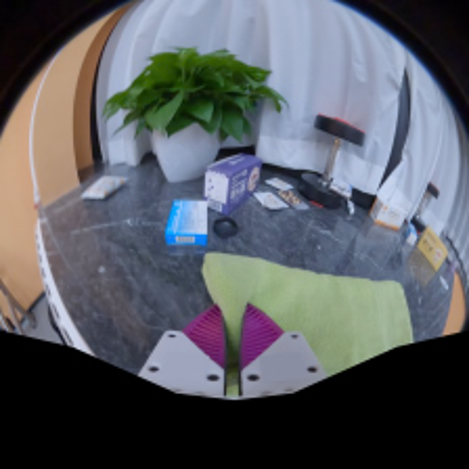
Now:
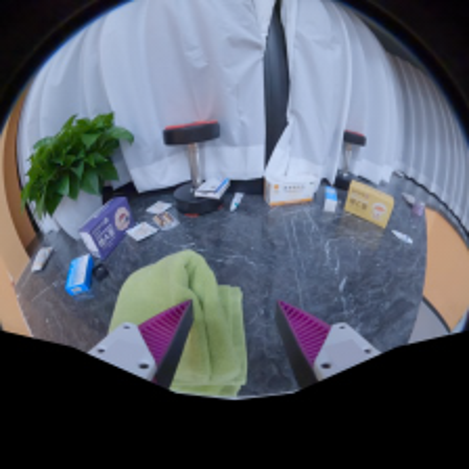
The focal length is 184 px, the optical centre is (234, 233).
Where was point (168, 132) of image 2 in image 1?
[325, 119]
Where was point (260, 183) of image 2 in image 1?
[371, 199]
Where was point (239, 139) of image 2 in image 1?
[368, 155]
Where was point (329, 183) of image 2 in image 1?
[407, 219]
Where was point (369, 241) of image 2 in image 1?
[429, 277]
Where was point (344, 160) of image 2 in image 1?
[420, 205]
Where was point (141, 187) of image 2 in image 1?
[263, 156]
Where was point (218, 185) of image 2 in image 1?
[348, 187]
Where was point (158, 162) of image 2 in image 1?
[291, 140]
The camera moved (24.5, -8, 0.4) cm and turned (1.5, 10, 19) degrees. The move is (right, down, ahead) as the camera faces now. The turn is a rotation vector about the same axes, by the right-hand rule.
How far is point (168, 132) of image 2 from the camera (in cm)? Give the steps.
In image 1: (325, 119)
Lens distortion: too large to triangulate
Estimated depth ≈ 40.7 cm
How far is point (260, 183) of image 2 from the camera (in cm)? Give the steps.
In image 1: (371, 199)
Lens distortion: too large to triangulate
Estimated depth ≈ 59.1 cm
